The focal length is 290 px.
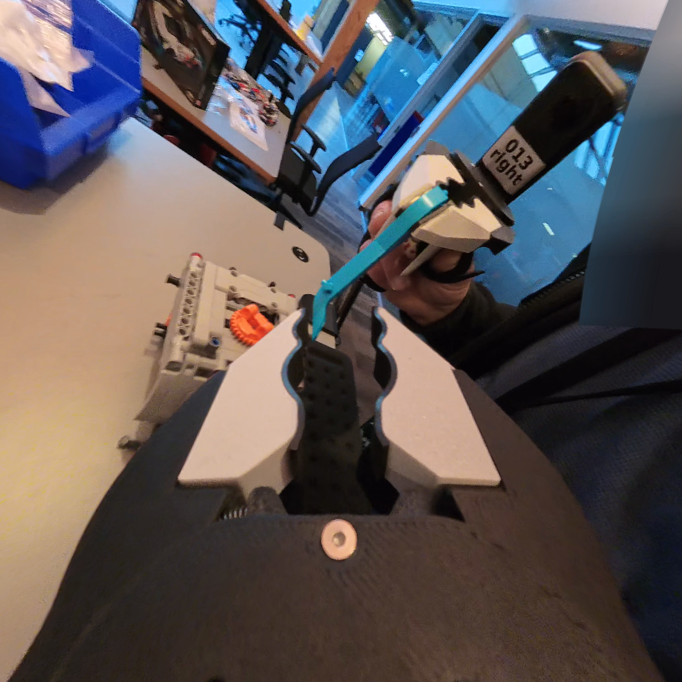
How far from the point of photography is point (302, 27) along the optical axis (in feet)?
6.202

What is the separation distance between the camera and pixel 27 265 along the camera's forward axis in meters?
0.218

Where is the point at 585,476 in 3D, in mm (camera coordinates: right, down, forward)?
(141, 78, 165)

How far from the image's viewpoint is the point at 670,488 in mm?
140

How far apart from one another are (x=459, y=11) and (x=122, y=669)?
240.79 inches

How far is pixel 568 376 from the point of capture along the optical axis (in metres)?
0.199

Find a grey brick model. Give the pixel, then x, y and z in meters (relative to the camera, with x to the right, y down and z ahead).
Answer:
(206, 324), at (-0.079, -0.010, 0.168)

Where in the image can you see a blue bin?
(70, 111)

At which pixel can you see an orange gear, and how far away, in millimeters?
(251, 324), 199 millimeters

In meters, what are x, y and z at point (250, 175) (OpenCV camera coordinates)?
(-0.757, -1.390, 2.405)

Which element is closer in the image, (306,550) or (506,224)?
(306,550)

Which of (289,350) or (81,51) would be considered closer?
(289,350)

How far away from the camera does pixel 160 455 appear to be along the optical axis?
67 millimetres

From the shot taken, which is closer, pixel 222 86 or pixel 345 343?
pixel 222 86

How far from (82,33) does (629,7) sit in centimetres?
340.4

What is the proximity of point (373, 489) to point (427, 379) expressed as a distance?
0.794 feet

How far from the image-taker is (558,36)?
2.753 m

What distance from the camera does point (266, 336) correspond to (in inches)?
4.33

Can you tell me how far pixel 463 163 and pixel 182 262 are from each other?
0.288 m

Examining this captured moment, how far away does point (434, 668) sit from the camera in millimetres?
37

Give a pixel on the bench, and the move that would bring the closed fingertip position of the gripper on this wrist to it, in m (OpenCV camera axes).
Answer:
[92,295], offset (-0.206, -0.022, 0.085)
